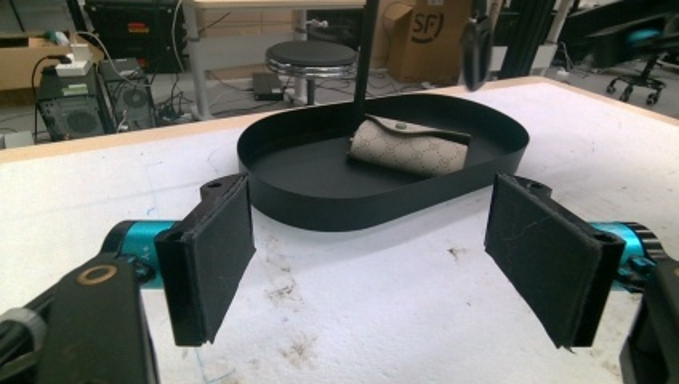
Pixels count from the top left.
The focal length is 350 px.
closest to cam between the pouch at (412,148) and point (189,260)?
(A) point (189,260)
(B) the pouch at (412,148)
Answer:
A
Checking: how far is the tray at (321,212) from my camera right now?
(A) 15.1cm
(B) 24.3cm
(C) 9.5cm
Answer:
B
I need to know which of point (178,37) and point (470,144) is farther from the camera.
(A) point (470,144)
(B) point (178,37)
Answer:
B
I'd like to know how much farther point (239,87) is than point (72,261) from where the camera is.
(A) 45.9cm
(B) 434.0cm
(C) 97.0cm
(D) 205.2cm
Answer:
D
Camera-to-point (36,183) range?
(A) 59.7cm
(B) 27.6cm
(C) 12.8cm
(D) 129.0cm
Answer:
B
